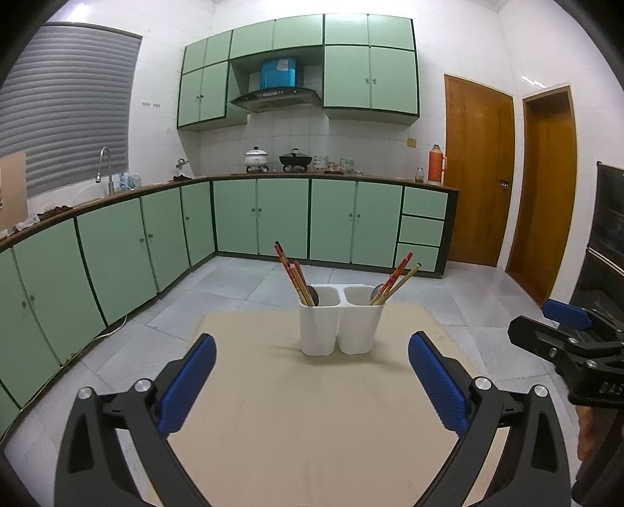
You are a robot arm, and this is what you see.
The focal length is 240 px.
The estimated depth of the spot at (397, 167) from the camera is 2.13 m.
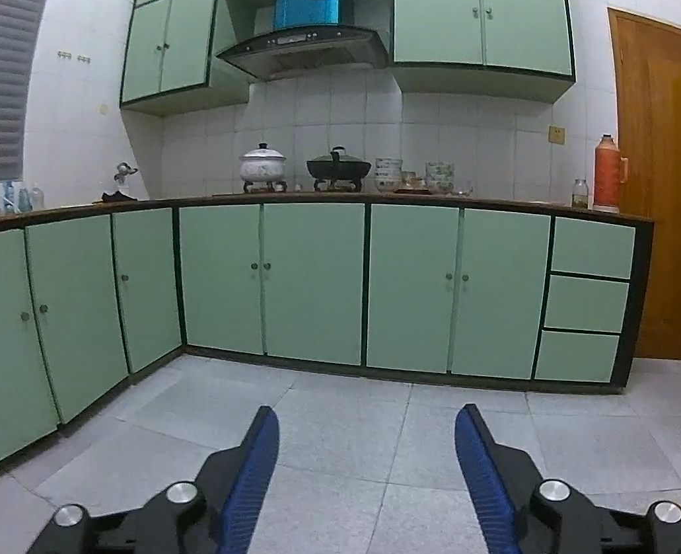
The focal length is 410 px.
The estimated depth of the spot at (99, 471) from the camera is 1.01 m.
